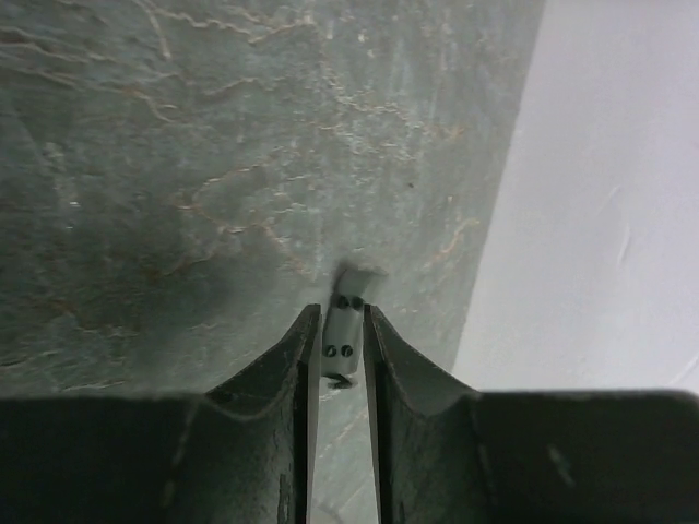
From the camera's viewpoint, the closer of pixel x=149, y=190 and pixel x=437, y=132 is pixel x=149, y=190.
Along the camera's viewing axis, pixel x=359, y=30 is 17 cm out.
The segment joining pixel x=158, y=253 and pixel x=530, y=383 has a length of 56 cm.
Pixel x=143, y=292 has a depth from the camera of 11 cm.
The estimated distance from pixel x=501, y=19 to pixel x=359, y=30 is 27 cm.
